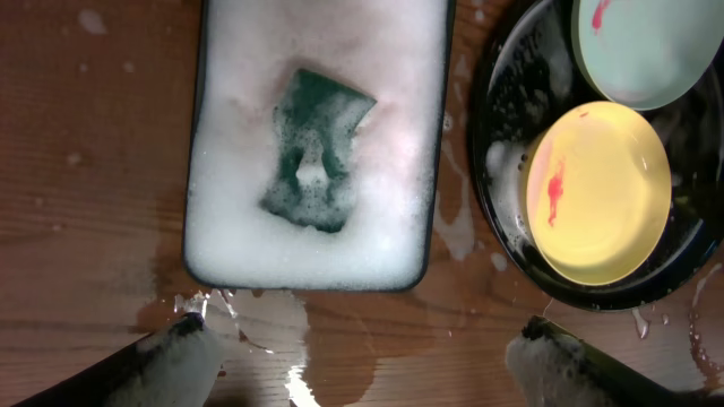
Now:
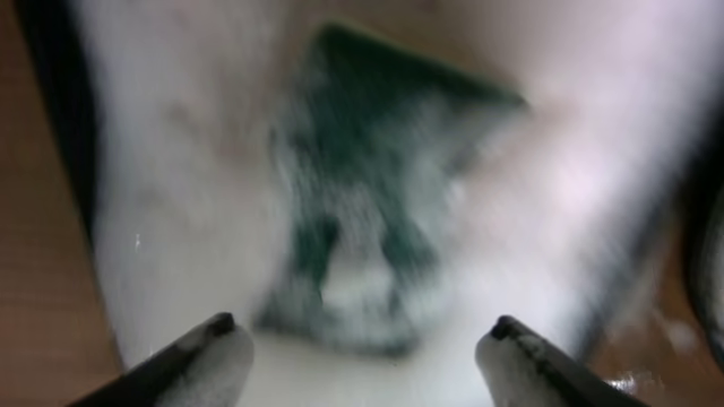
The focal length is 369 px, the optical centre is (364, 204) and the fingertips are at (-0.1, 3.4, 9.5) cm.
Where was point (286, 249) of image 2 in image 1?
[276, 167]
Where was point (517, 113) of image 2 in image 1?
[374, 105]
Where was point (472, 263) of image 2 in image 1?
[365, 178]
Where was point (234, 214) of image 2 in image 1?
[255, 146]
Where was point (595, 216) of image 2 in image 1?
[417, 156]
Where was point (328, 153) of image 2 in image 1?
[299, 116]
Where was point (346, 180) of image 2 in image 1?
[307, 128]
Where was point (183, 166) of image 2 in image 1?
[234, 124]
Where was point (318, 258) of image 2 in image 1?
[291, 171]
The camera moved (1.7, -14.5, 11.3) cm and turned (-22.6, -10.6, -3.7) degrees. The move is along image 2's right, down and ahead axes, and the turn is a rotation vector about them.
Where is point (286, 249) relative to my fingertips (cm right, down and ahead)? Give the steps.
Match in image 1: (276, 167)
Lens distortion: small
With the camera's turn undone = (276, 167) rotated by (22.6, 10.6, 3.7) degrees = (348, 4)
Shift in y = 4 - 249 = -245 px
Pixels from centre = 4 - 204 = -200 px
Depth = (focal length × move down - pixels from centre × move ahead) / shift = (369 × (-14.5) - (-200) × 11.3) / (-245) = (-5350.5 - (-2260)) / (-245) = -3090.5 / (-245) = 12.6 cm
Right of the camera = (x - centre x) × depth / focal length = (286 - 364) × 12.6 / 369 = -2.7 cm
Down from the camera = (y - centre y) × depth / focal length = (249 - 204) × 12.6 / 369 = 1.5 cm
Offset = (right, down, depth) - fingertips = (-2.7, 1.5, 12.6) - (-0.1, 3.4, 9.5) = (-2.6, -1.9, 3.1) cm
Would the fingertips close on that exact spot? no
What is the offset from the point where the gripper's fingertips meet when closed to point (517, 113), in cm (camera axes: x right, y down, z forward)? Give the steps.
Match in image 1: (374, 105)
Lens distortion: small
With the camera's turn undone = (374, 105) rotated by (22.6, 10.6, 3.7) degrees = (468, -83)
Shift in y = -83 - 113 = -196 px
Pixels from centre = -83 - 204 = -287 px
Depth = (focal length × move down - pixels from centre × move ahead) / shift = (369 × (-14.5) - (-287) × 11.3) / (-196) = (-5350.5 - (-3243.1)) / (-196) = -2107.4 / (-196) = 10.8 cm
Right of the camera = (x - centre x) × depth / focal length = (517 - 364) × 10.8 / 369 = 4.5 cm
Down from the camera = (y - centre y) × depth / focal length = (113 - 204) × 10.8 / 369 = -2.7 cm
Offset = (right, down, depth) - fingertips = (4.5, -2.7, 10.8) - (-0.1, 3.4, 9.5) = (4.6, -6.1, 1.3) cm
Would the fingertips close on that exact spot? no
